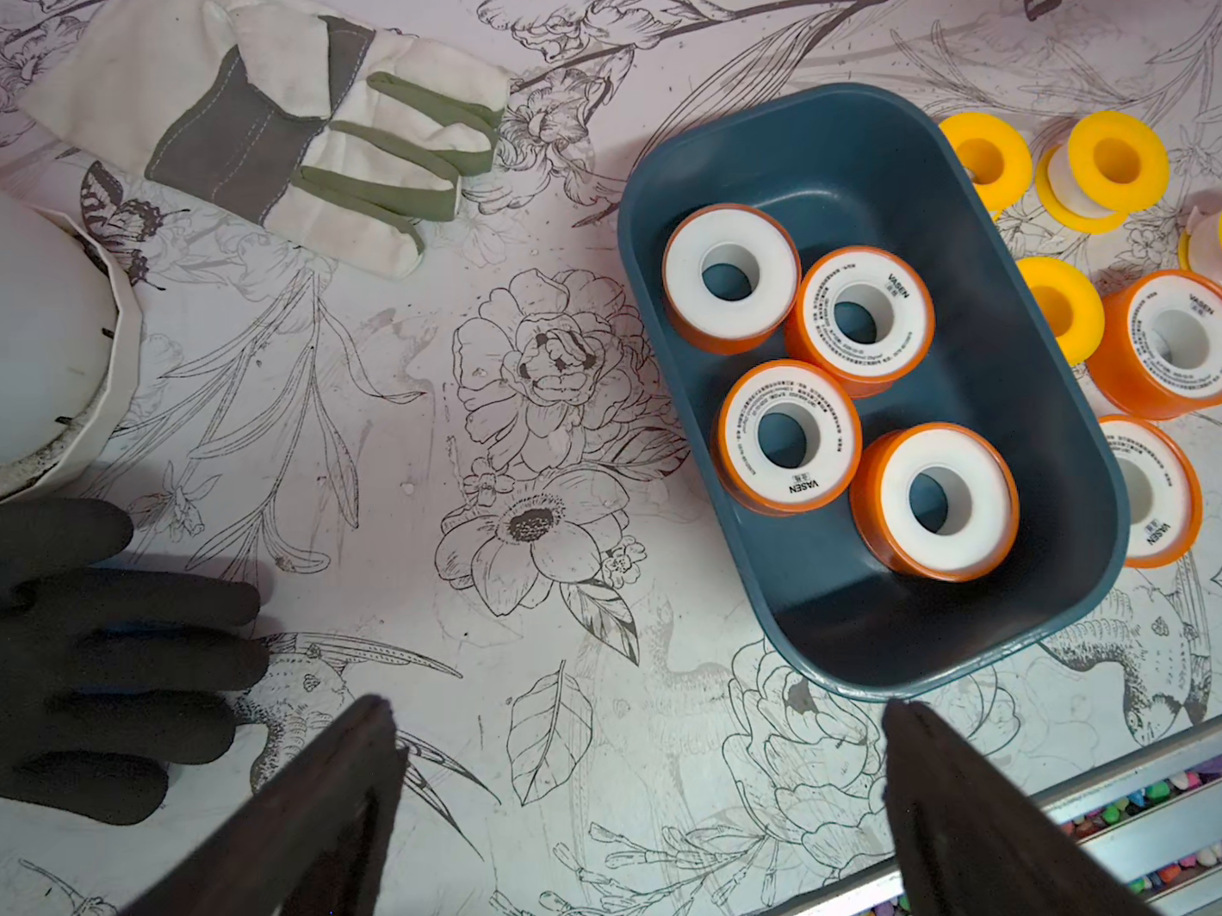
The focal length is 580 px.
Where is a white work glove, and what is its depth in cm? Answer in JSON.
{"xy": [319, 121], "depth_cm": 33.9}
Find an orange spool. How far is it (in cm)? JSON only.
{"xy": [1174, 358], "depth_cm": 32.3}
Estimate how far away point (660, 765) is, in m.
0.275
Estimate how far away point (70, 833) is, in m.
0.265
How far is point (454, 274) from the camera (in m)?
0.328
